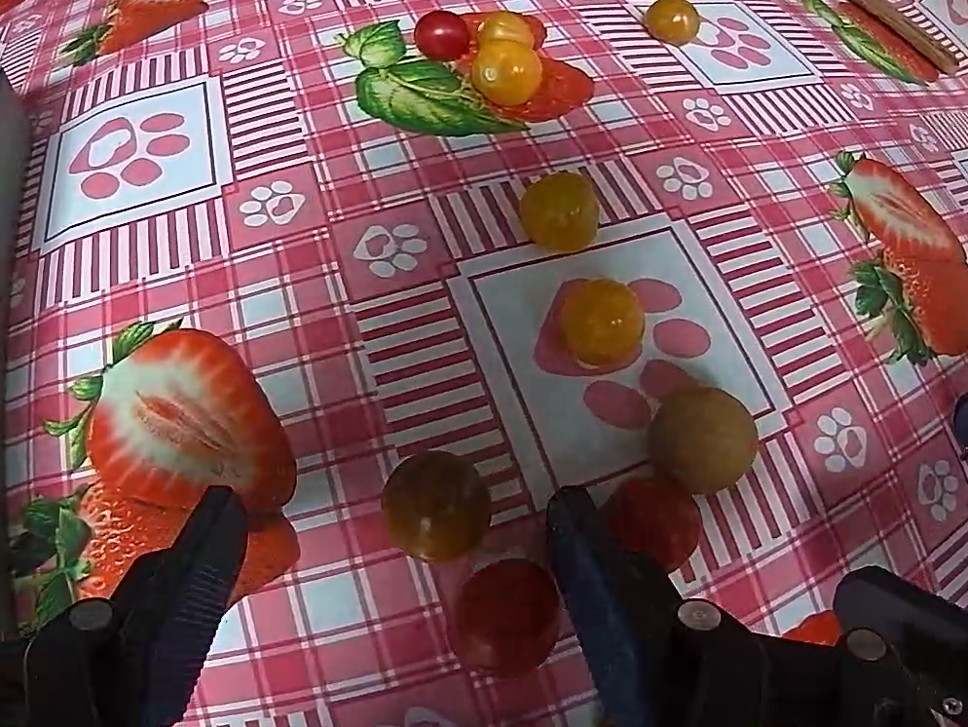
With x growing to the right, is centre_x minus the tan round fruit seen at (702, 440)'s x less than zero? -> yes
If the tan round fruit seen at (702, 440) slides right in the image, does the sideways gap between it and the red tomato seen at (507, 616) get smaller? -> no
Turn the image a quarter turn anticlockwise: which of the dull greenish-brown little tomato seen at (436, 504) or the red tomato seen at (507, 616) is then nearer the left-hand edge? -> the dull greenish-brown little tomato
